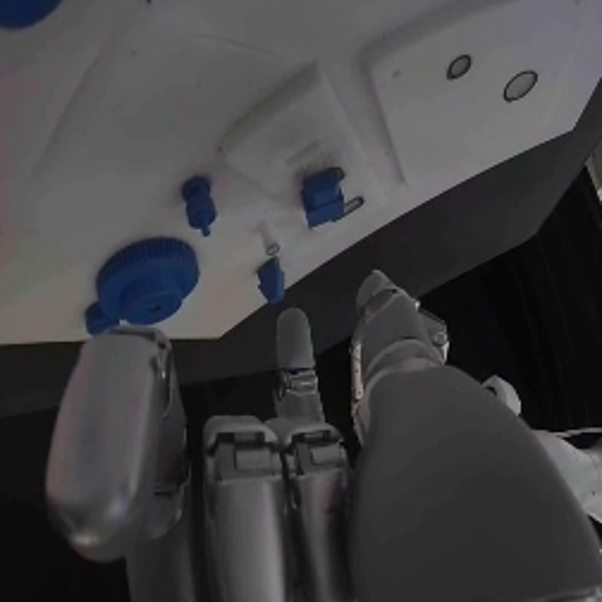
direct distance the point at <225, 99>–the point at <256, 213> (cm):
7.9
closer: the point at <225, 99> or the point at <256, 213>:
point at <225, 99>
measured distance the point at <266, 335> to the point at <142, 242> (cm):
28.8
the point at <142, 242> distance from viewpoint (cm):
16.8
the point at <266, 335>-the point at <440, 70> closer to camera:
point at <440, 70>
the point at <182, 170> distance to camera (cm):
14.3
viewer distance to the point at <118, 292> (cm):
17.2
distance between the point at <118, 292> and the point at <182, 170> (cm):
7.0
